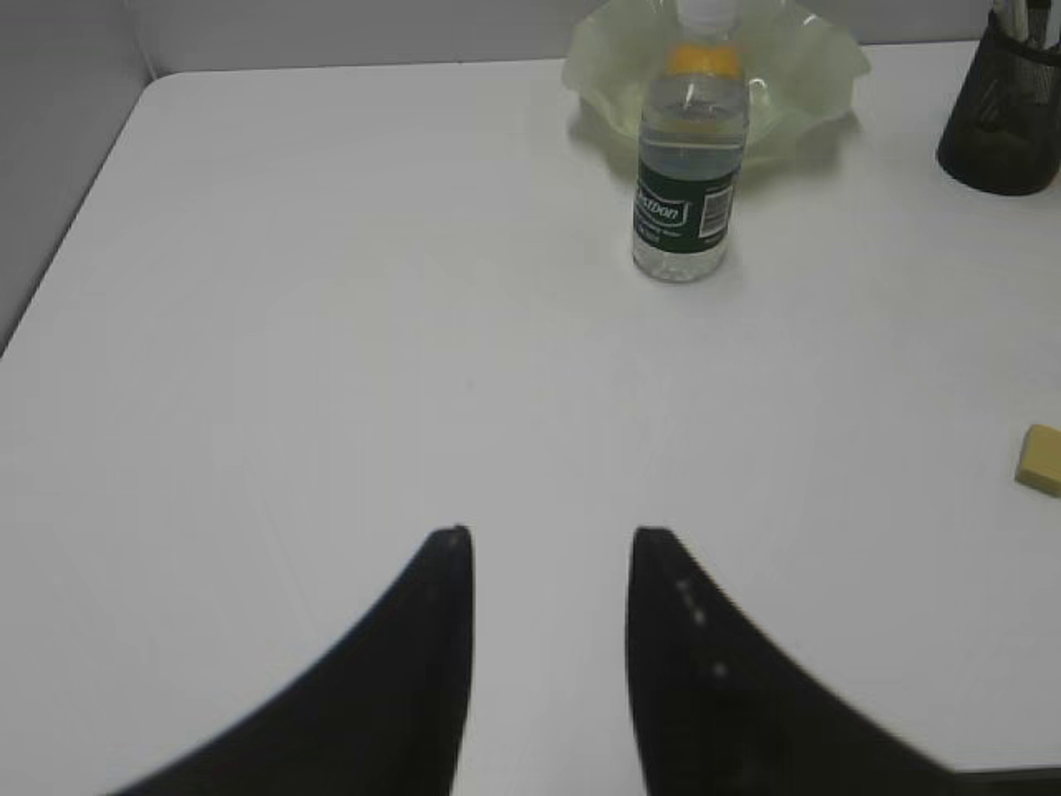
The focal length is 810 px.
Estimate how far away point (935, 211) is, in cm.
54.7
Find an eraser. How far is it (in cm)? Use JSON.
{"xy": [1038, 461], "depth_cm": 39.9}
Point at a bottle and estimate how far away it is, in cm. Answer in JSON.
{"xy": [690, 158], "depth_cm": 44.0}
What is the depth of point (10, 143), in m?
0.489
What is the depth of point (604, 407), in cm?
43.9
